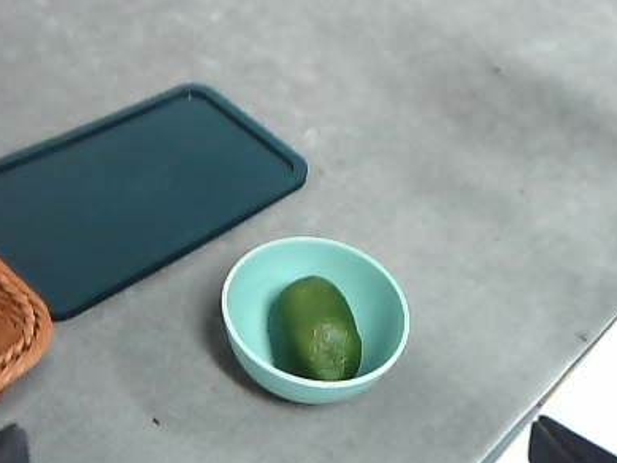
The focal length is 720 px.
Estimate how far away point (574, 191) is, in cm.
65.9
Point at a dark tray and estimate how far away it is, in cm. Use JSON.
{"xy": [95, 206], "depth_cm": 56.2}
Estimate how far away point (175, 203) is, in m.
0.577
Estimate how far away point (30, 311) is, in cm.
41.2
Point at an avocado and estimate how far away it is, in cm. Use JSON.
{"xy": [313, 330], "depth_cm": 44.9}
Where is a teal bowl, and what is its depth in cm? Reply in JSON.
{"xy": [254, 283], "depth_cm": 48.8}
